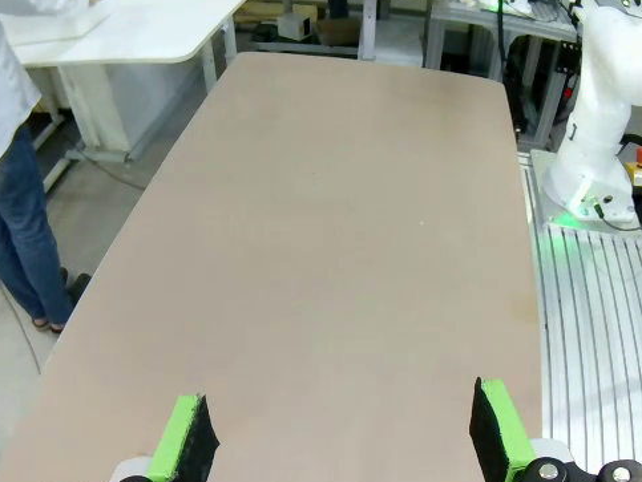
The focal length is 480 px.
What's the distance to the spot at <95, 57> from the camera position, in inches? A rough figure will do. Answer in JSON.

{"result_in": 44}

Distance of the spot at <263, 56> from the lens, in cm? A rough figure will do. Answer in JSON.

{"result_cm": 105}

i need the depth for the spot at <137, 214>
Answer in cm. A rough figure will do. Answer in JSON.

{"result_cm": 70}

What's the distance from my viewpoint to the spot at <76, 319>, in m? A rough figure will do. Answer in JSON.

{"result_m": 0.57}

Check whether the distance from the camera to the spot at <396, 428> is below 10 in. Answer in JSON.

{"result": false}

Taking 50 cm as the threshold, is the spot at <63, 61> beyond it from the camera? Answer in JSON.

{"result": true}

